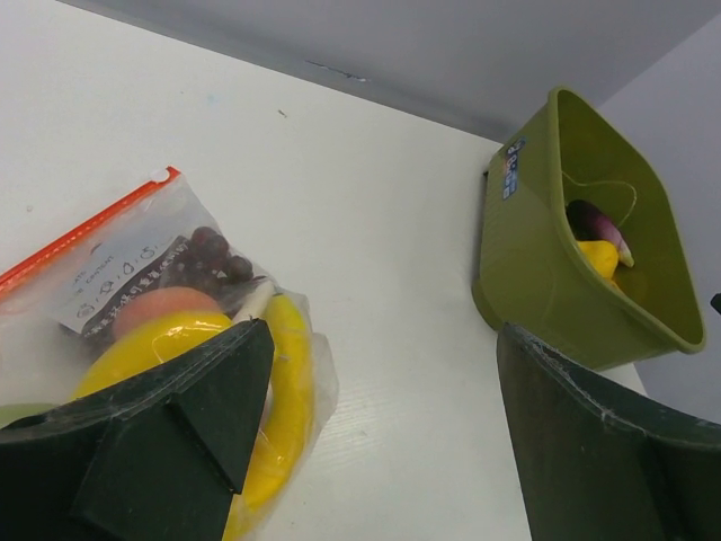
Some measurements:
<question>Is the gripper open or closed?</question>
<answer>The gripper is open.</answer>
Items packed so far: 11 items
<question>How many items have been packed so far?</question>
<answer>11 items</answer>
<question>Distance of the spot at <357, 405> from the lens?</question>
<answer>463 millimeters</answer>
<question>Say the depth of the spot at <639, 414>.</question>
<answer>77 millimeters</answer>
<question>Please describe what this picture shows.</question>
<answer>Two dark gripper fingers are positioned over a white surface, with a clear zip bag of toy-like produce on the left and an olive-green bin holding purple and yellow items on the right.</answer>
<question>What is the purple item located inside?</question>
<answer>The purple item is inside the olive-green bin.</answer>
